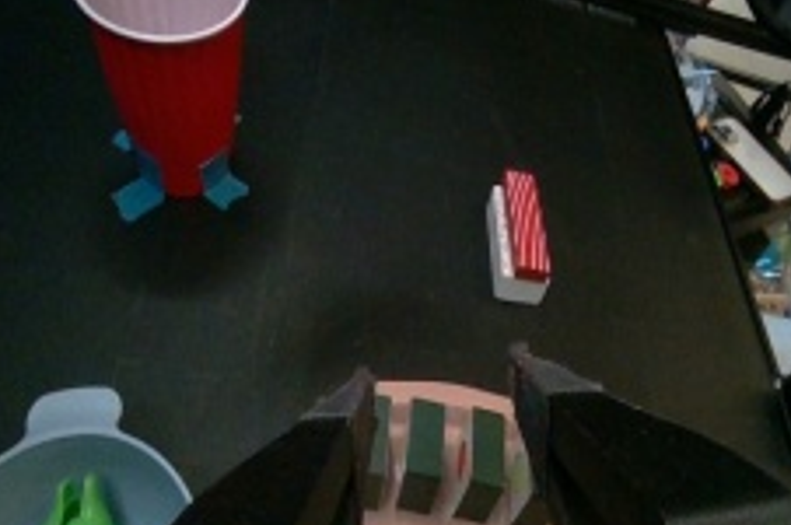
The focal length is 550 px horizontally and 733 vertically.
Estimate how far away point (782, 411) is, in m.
0.434
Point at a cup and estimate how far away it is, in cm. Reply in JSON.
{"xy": [166, 5], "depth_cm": 38.0}
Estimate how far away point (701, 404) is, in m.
0.425
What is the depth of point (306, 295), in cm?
38.5
